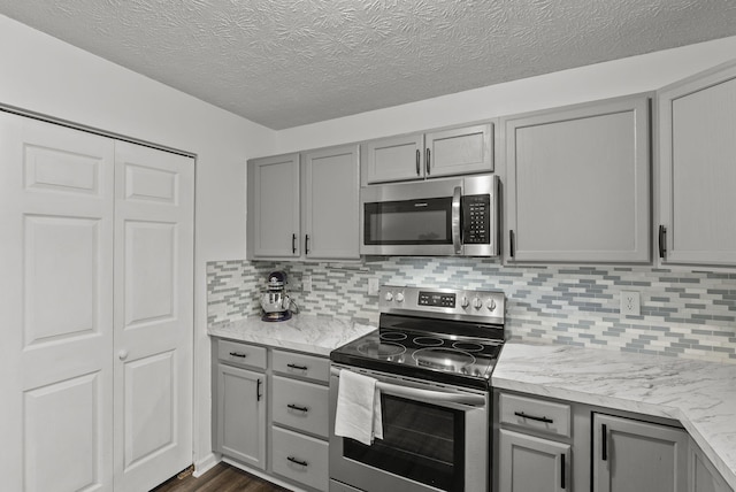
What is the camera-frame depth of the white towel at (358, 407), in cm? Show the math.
Edge pixels: (363, 375), (357, 441)
Actual span across the view ≈ 32.9 cm
Apparent span = √((363 − 357)² + (441 − 375)²) = 66 px
Focal length ≈ 370 px
Depth = focal length × actual span ÷ apparent span = 370 × 32.9 ÷ 66 = 184.4 cm
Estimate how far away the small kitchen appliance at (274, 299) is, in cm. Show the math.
Edge pixels: (273, 271), (277, 321)
Actual span across the view ≈ 36.7 cm
Apparent span = √((277 − 273)² + (321 − 271)²) = 50 px
Depth = focal length × actual span ÷ apparent span = 370 × 36.7 ÷ 50 = 271.6 cm
